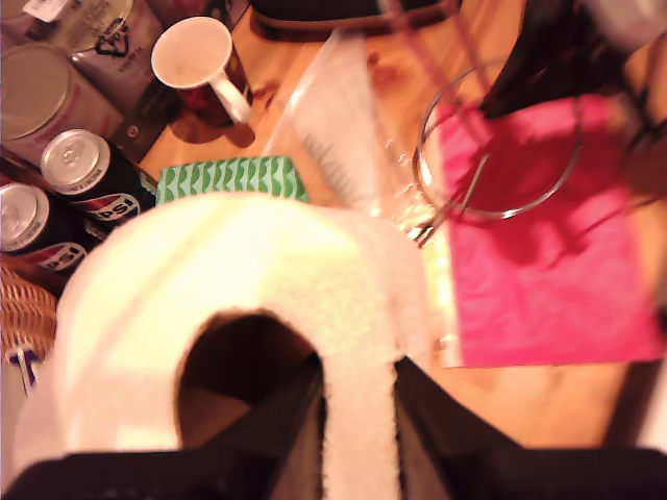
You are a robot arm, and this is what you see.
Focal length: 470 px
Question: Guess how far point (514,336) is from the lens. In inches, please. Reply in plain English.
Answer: Depth: 16.0in.

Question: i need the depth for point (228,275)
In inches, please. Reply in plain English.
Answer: Maybe 4.1in.

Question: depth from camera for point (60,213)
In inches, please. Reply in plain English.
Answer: Its depth is about 16.1in.

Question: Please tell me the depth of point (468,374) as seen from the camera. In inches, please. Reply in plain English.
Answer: Maybe 15.9in.

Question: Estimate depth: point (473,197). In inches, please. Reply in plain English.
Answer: 17.7in or so.

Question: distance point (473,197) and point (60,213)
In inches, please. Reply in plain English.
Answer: Estimated: 14.6in.

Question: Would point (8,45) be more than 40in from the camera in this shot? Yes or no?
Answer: no

